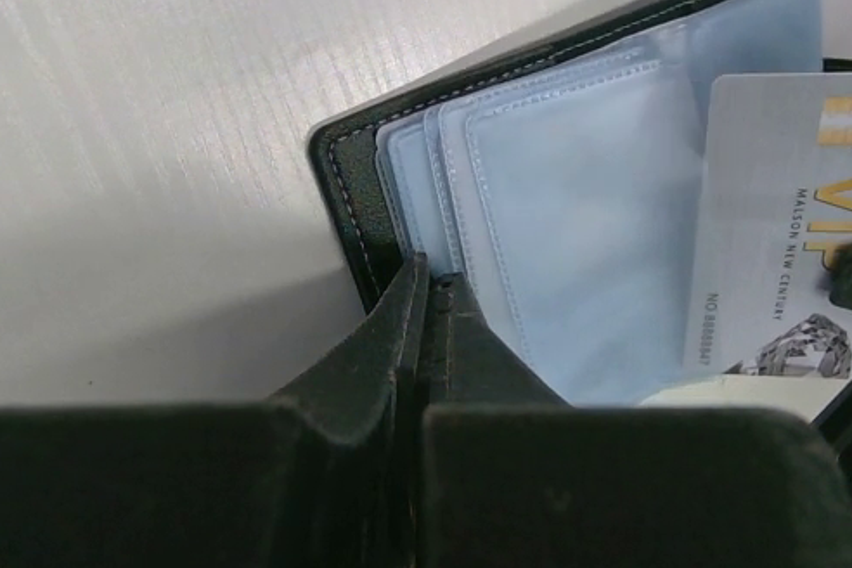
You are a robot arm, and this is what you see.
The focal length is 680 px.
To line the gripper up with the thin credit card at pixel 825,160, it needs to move 82 mm right.
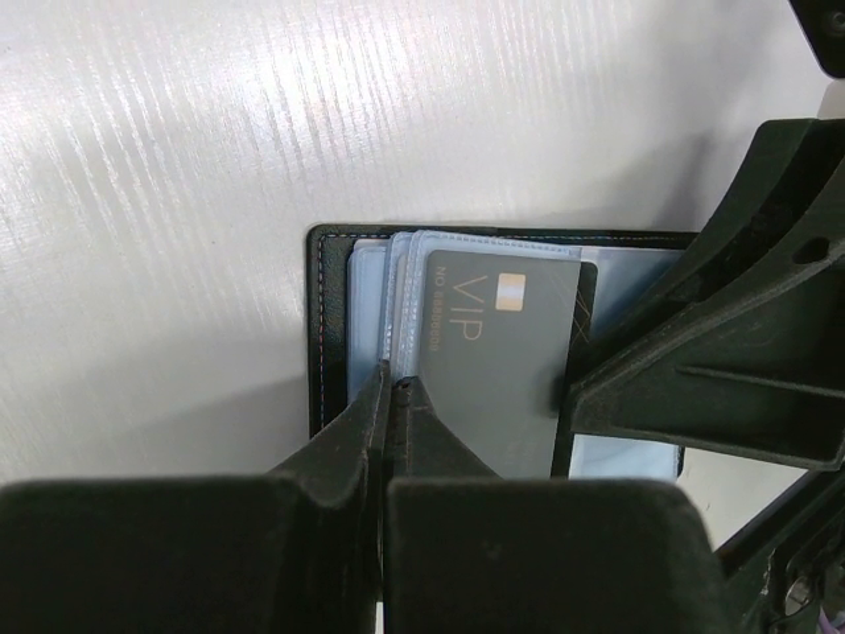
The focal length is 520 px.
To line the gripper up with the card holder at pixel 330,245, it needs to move 20 mm left.
